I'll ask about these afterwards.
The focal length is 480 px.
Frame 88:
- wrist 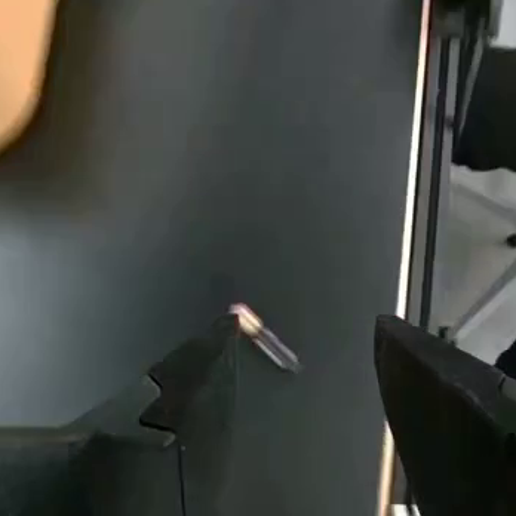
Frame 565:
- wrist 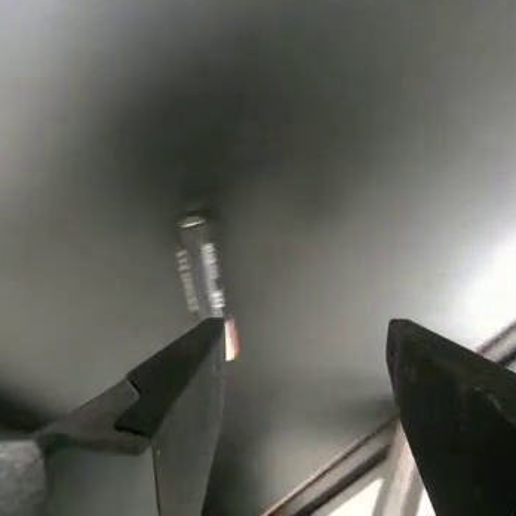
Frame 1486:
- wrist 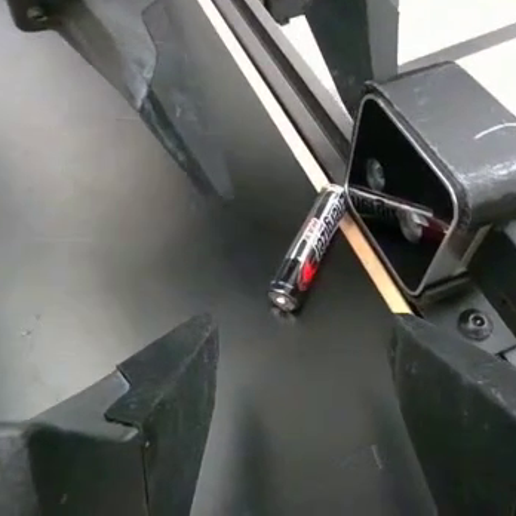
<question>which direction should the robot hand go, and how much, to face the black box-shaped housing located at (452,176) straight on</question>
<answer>About 2.8 cm to the right and 3.7 cm up.</answer>
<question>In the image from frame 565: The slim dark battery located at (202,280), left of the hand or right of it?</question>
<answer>It's left for the slim dark battery located at (202,280).</answer>
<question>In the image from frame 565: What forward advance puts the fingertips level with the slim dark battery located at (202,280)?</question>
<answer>4.6 cm forward.</answer>
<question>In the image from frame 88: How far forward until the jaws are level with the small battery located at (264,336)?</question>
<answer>That'd be 13.7 cm.</answer>
